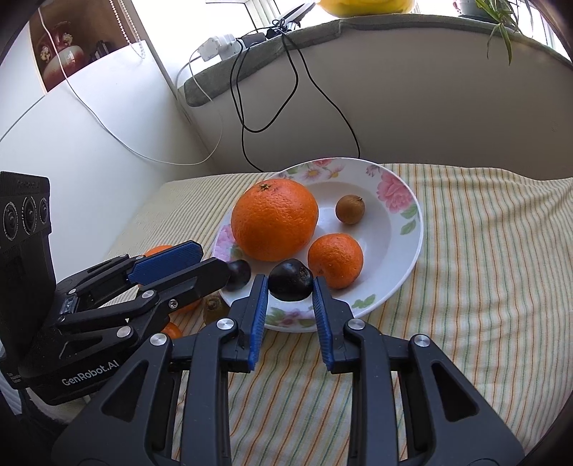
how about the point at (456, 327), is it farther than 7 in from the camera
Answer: No.
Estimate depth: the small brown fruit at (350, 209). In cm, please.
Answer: 18.1
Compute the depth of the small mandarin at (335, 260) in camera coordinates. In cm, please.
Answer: 13.7
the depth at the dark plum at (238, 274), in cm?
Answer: 15.3
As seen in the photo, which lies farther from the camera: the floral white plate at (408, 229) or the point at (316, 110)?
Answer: point at (316, 110)
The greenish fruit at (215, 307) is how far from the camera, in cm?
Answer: 15.4
